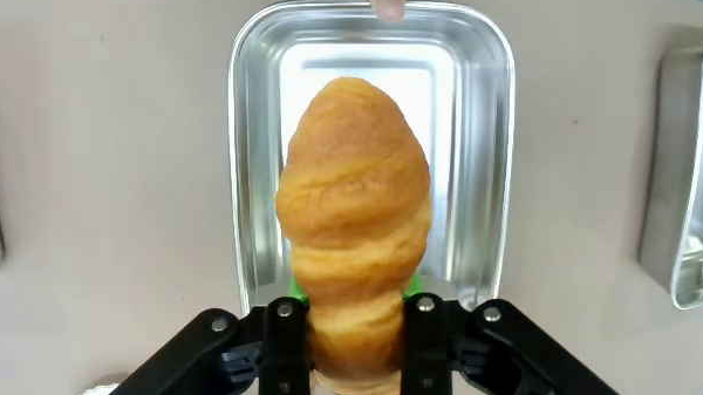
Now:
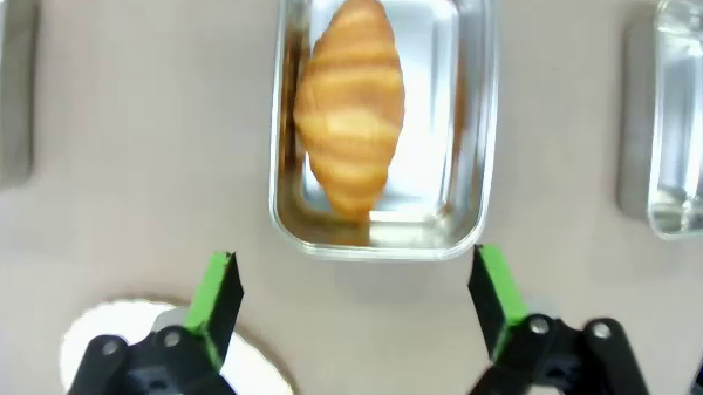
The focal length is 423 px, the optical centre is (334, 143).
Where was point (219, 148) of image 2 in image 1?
[190, 234]
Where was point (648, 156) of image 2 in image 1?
[677, 224]
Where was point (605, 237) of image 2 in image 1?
[621, 292]
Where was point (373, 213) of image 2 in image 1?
hidden
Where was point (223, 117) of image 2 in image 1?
[189, 202]
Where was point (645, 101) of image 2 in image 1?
[679, 159]
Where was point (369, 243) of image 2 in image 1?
hidden
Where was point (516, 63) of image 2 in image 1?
[533, 118]
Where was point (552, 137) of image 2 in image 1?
[571, 199]
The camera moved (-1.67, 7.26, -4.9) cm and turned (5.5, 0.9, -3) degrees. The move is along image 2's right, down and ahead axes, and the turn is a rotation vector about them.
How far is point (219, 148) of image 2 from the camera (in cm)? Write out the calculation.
Match in image 1: (190, 234)
Lens distortion: too large to triangulate
Estimated depth ≈ 29.2 cm
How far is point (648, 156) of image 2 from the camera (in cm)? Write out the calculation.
Match in image 1: (677, 224)
Lens distortion: too large to triangulate
Estimated depth ≈ 24.9 cm
